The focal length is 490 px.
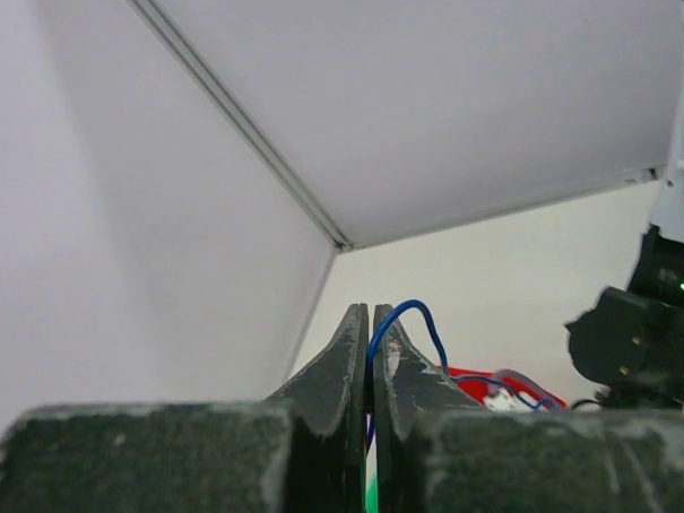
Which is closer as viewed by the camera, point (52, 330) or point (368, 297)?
point (52, 330)

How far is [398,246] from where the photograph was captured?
3.198 ft

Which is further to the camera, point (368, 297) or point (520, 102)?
point (368, 297)

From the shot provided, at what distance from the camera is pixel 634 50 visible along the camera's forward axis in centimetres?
66.7

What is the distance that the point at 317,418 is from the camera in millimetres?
69

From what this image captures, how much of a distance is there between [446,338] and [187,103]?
0.603 m

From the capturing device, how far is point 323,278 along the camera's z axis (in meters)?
1.079

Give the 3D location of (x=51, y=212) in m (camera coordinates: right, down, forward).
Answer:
(-0.380, -0.057, 0.666)

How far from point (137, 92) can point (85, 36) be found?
100 mm

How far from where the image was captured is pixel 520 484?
0.096ft

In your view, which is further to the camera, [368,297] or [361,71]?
[368,297]

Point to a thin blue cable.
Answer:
[434,336]

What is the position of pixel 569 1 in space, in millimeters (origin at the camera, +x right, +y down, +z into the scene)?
(315, -354, 648)

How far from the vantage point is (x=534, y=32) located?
69.2 cm

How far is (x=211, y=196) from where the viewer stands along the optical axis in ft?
2.902

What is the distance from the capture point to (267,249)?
3.183ft

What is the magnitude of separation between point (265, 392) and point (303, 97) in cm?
54.0

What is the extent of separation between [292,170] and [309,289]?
0.837 ft
